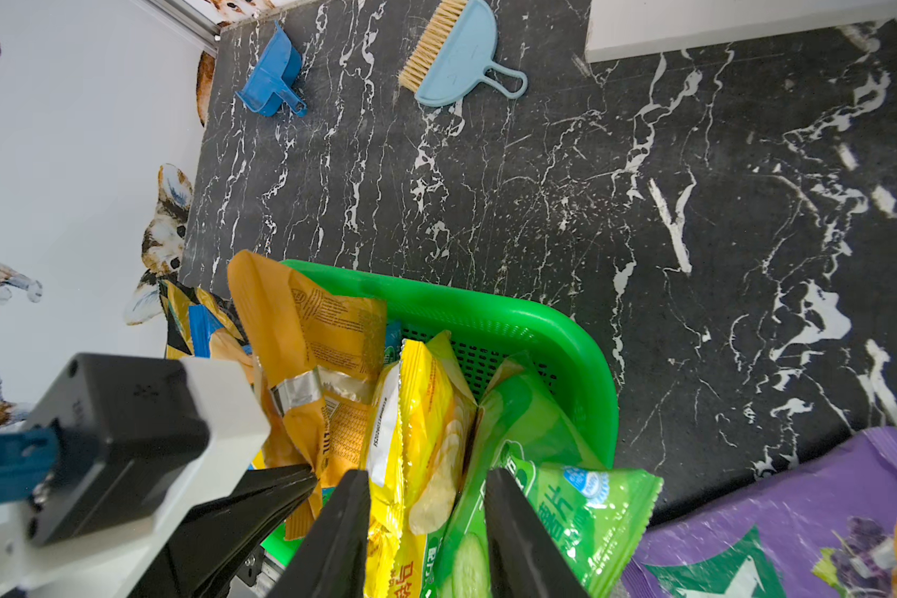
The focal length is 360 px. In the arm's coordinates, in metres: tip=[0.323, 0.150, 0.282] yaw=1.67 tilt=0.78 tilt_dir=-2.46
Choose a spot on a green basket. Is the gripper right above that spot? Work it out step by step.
Green basket: at (494, 324)
Going straight down, the gripper lands at: (546, 404)
Gap right in the picture ≈ -0.046 m
Gap up in the picture ≈ 0.050 m
Picture right, in the arm's axes = (cos(yaw), sin(yaw)) = (cos(1.67), sin(1.67)) = (-0.099, 0.995)
Picture up, in the arm's axes = (-sin(yaw), cos(yaw)) = (-0.995, -0.099)
Move = gap right * picture right + gap up * picture up = -0.046 * (-0.099, 0.995) + 0.050 * (-0.995, -0.099) = (-0.045, -0.051) m
Goal = tip + move = (0.323, 0.150) + (-0.045, -0.051) = (0.278, 0.099) m
Length of the move = sqrt((-0.045)^2 + (-0.051)^2) = 0.068 m
Lined up (within 0.02 m)? 0.068 >= 0.02, so no
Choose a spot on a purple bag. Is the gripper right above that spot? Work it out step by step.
Purple bag: at (797, 536)
Going straight down, the gripper lands at: (546, 404)
Gap right in the picture ≈ 0.137 m
Gap up in the picture ≈ -0.077 m
Picture right, in the arm's axes = (cos(yaw), sin(yaw)) = (cos(1.67), sin(1.67)) = (-0.099, 0.995)
Picture up, in the arm's axes = (-sin(yaw), cos(yaw)) = (-0.995, -0.099)
Move = gap right * picture right + gap up * picture up = 0.137 * (-0.099, 0.995) + (-0.077) * (-0.995, -0.099) = (0.063, 0.144) m
Goal = tip + move = (0.323, 0.150) + (0.063, 0.144) = (0.386, 0.294) m
Length of the move = sqrt(0.063^2 + 0.144^2) = 0.157 m
Lined up (within 0.02 m)? 0.157 >= 0.02, so no
